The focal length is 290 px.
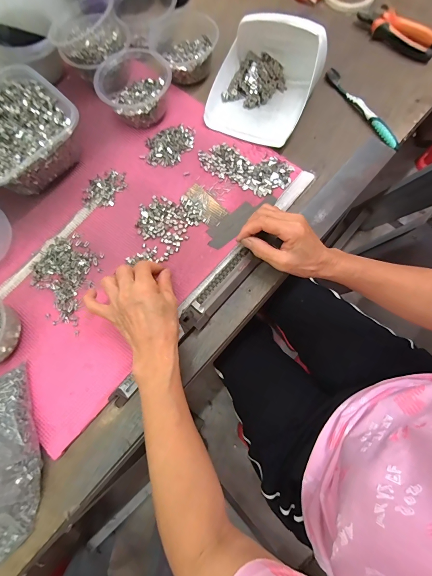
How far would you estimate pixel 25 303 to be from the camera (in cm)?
41.3

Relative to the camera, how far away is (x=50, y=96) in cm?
43.6

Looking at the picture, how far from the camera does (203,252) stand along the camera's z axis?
1.390ft

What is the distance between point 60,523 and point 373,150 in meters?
0.672

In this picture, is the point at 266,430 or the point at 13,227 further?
the point at 266,430

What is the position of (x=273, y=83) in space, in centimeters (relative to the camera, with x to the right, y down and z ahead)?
(9.6, -34.4, 49.1)

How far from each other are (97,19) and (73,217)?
0.332 meters

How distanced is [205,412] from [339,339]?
62.0 cm

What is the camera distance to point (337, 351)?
0.567 metres

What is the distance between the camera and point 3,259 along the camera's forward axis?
1.433 feet

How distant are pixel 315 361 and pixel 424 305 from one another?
0.248 m

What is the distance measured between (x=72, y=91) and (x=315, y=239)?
0.519 m

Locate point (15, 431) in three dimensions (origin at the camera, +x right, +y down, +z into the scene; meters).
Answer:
(-0.232, 0.166, 0.337)

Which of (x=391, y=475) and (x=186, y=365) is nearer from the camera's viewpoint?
(x=391, y=475)

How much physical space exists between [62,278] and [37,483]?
25.8 centimetres

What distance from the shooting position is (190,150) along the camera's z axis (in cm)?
47.0

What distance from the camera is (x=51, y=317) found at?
0.407m

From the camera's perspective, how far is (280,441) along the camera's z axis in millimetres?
516

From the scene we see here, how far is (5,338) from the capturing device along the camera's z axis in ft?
1.248

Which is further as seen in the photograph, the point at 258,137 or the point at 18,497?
the point at 258,137

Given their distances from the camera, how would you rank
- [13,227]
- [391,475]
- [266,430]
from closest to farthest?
[391,475] < [13,227] < [266,430]

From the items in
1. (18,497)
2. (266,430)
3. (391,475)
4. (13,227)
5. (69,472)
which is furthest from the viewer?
(266,430)

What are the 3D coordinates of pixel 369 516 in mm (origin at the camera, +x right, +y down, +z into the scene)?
(129, 192, 244)
